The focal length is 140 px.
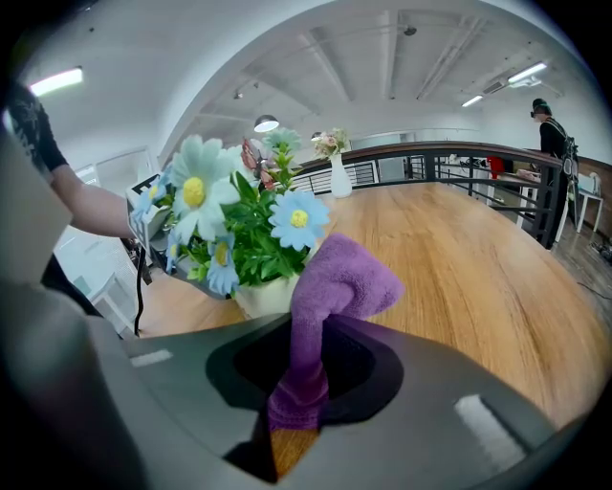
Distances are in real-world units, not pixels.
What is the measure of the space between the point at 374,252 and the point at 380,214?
0.19 metres

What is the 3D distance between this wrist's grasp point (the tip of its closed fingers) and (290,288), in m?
0.02

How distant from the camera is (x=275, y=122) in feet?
7.96

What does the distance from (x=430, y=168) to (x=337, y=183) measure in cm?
62.0

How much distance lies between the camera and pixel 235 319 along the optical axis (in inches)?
6.82

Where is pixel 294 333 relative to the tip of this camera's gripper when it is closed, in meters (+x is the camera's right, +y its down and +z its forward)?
(-0.003, 0.010, -0.017)

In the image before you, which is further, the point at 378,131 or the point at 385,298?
the point at 378,131

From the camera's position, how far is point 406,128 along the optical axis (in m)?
3.75

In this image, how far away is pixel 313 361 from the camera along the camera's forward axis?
86mm

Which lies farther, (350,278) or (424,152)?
(424,152)

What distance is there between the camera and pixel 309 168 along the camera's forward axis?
37.57 inches

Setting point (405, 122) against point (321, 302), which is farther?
point (405, 122)

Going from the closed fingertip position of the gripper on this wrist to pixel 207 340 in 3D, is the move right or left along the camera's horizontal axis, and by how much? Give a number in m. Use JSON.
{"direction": "left", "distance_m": 0.039}

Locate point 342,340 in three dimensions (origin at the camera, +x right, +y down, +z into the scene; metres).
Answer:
(0.020, 0.055, 0.071)

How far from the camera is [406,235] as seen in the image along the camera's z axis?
252mm

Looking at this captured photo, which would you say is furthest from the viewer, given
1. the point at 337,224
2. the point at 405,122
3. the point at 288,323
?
the point at 405,122

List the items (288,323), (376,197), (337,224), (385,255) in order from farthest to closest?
(376,197) > (337,224) > (385,255) > (288,323)

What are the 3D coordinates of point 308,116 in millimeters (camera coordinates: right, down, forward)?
(5, -4510, 4183)

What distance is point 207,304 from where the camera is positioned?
0.692 ft

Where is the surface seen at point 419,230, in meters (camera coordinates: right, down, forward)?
(0.230, -0.026, 0.256)

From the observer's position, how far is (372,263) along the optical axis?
10.4 centimetres

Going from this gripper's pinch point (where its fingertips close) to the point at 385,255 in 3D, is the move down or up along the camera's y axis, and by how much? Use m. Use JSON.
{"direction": "up", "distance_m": 0.033}

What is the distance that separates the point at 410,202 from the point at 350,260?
46.2 centimetres

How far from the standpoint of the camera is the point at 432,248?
0.20 meters

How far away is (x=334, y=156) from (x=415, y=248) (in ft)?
1.83

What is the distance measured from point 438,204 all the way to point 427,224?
176mm

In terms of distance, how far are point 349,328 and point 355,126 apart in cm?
615.8
